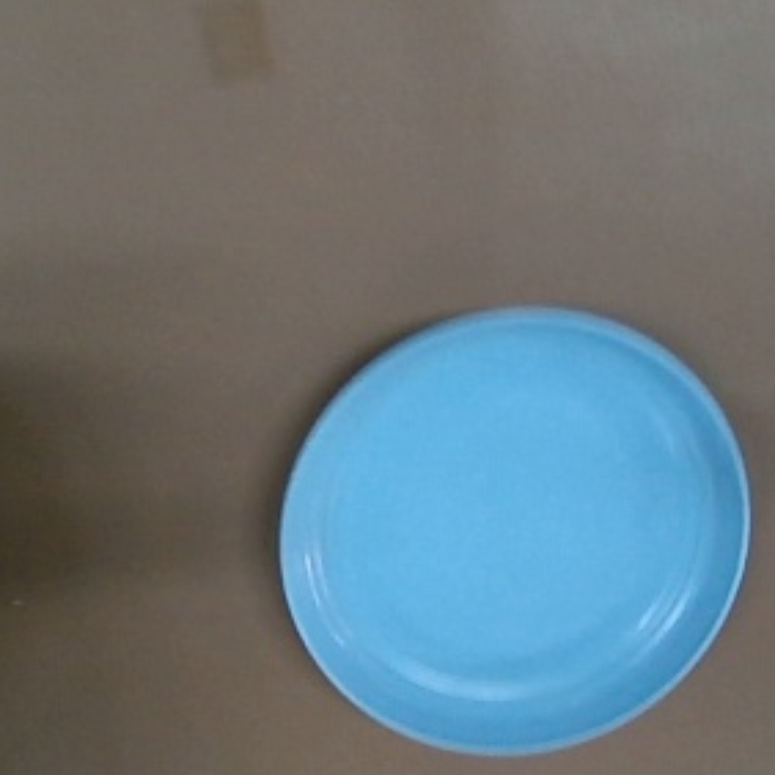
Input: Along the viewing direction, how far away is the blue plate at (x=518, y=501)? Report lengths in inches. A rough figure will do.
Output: 18 inches
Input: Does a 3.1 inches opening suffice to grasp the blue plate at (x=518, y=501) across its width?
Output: no
